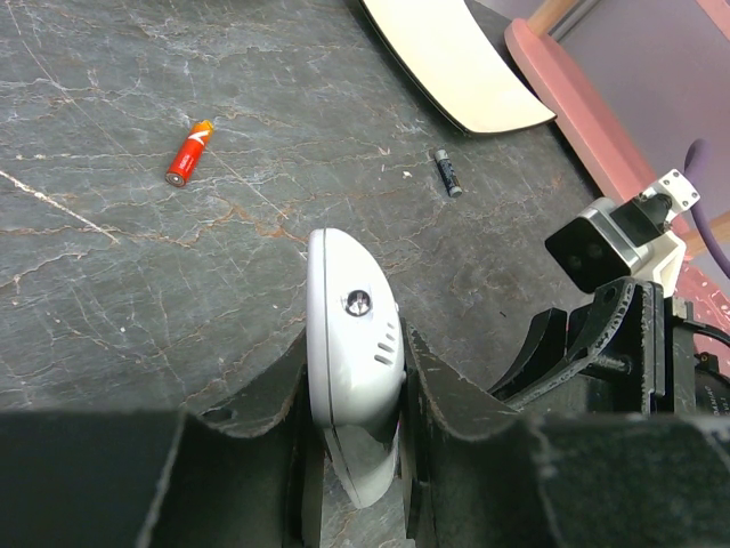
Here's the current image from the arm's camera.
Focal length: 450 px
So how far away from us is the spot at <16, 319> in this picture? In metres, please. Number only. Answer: 0.161
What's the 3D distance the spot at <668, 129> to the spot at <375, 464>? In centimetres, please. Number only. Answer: 75.0
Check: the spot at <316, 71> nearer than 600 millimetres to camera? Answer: Yes.
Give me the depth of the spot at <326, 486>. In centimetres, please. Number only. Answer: 19.5
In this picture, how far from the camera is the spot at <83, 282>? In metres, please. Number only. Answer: 0.180
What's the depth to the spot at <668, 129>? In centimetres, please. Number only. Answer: 65.7
